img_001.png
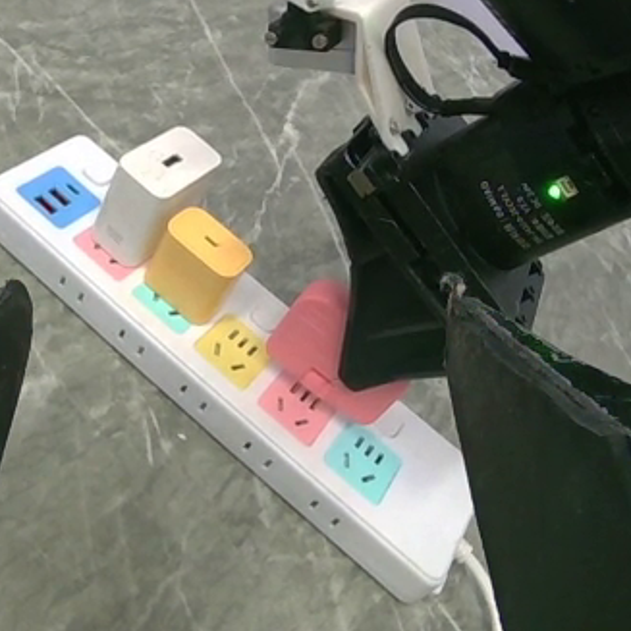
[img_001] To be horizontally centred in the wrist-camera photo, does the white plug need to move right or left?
right

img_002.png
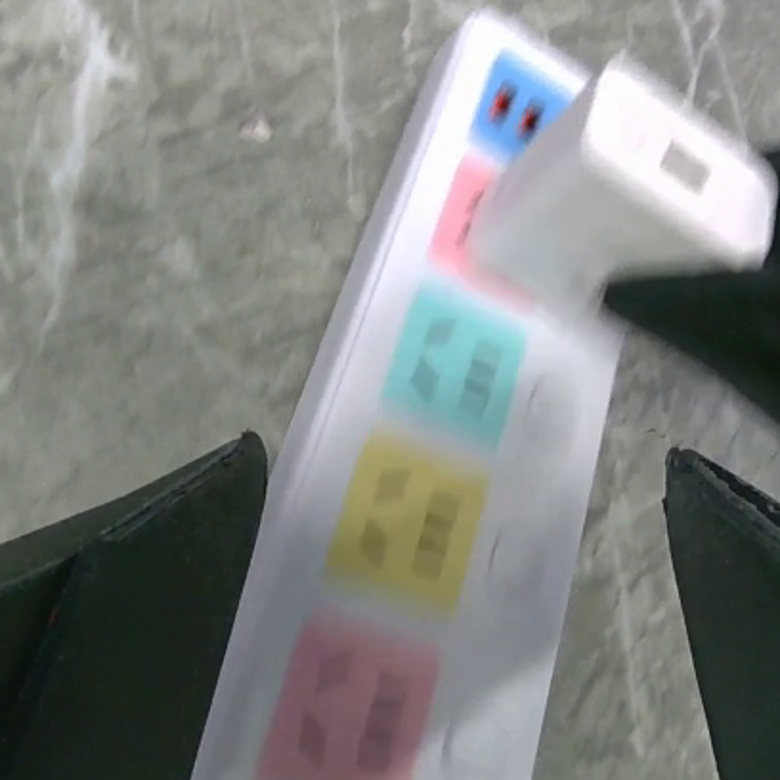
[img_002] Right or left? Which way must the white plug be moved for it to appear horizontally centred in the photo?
left

